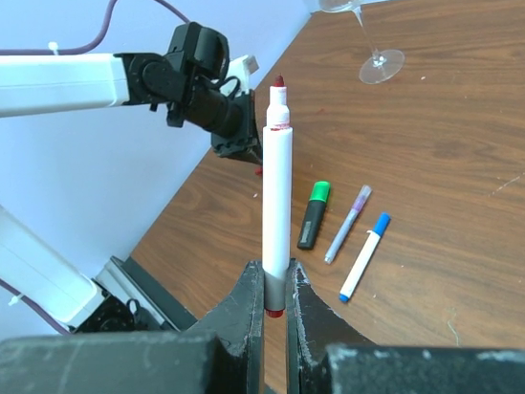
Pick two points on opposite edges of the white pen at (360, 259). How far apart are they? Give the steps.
Physical size: about 12.3 cm
Endpoints: (340, 300), (385, 213)
Size in the image = sqrt((385 - 340)^2 + (300 - 213)^2) = 98 px
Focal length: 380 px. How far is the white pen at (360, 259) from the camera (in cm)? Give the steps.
Distance = focal length * physical size / size in the image = 380 * 12.3 / 98 = 47.7 cm
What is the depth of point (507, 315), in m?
0.350
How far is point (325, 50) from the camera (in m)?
0.771
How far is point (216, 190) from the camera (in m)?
0.717
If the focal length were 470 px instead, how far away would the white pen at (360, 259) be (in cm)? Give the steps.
Distance = focal length * physical size / size in the image = 470 * 12.3 / 98 = 59.0 cm
